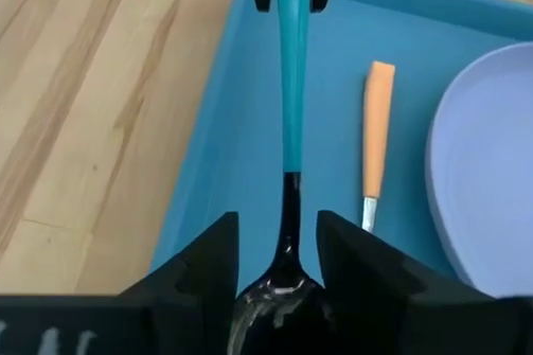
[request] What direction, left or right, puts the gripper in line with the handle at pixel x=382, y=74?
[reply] Right
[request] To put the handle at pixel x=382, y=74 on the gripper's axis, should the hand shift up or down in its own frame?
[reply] Up
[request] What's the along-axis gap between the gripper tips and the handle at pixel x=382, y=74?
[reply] 16.0 centimetres
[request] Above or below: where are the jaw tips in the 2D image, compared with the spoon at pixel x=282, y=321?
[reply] Above
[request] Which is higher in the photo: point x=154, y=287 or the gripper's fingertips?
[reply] The gripper's fingertips
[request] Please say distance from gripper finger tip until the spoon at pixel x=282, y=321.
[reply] 2.8 centimetres
